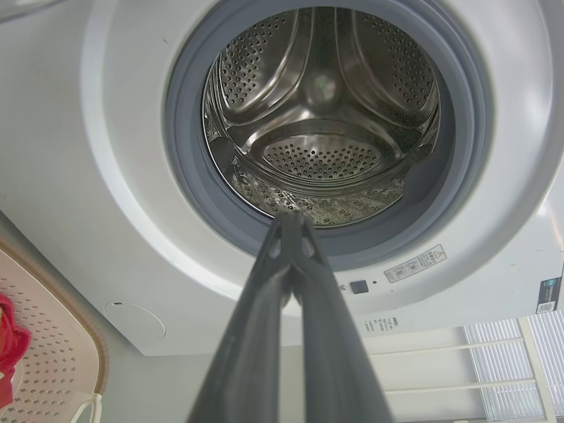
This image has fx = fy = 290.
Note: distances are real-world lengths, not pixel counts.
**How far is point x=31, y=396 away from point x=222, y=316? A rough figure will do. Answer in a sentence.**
The actual distance between point x=31, y=396 and point x=222, y=316 is close to 10 in.

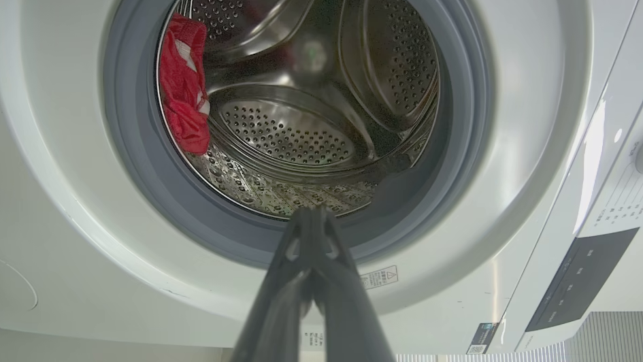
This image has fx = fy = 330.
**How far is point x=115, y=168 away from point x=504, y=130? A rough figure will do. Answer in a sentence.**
The actual distance between point x=115, y=168 and point x=504, y=130 is close to 15 in.

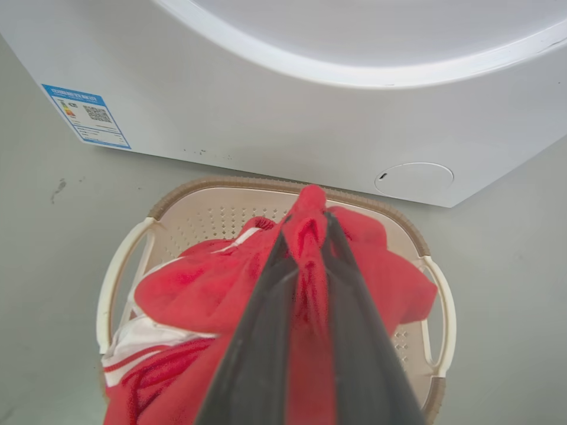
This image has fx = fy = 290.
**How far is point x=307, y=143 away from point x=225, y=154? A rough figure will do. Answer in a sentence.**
The actual distance between point x=307, y=143 and point x=225, y=154 is close to 5 in.

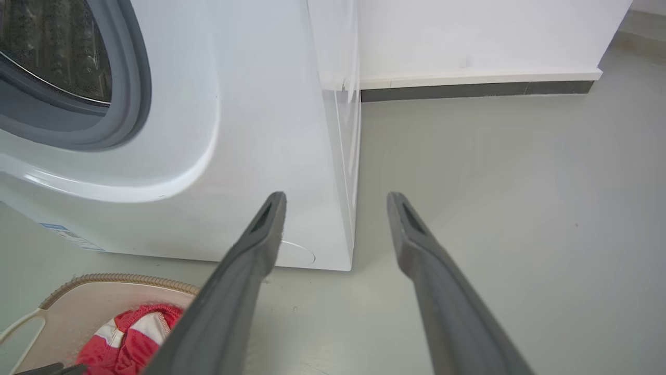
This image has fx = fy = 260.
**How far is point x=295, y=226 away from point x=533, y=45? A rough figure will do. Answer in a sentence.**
The actual distance between point x=295, y=226 and point x=533, y=45 is close to 31 in.

